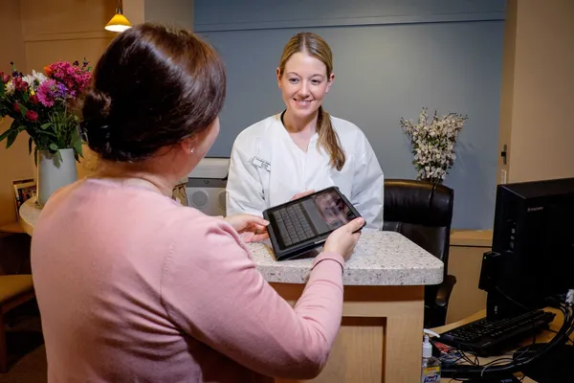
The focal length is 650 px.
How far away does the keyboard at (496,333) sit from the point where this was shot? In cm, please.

196.0 cm

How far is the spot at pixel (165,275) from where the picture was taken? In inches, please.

43.8 in

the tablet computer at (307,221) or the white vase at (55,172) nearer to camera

the tablet computer

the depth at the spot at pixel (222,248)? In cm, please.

114.3 cm

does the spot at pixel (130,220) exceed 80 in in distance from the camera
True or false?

false

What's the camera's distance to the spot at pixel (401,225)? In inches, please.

125.1 in

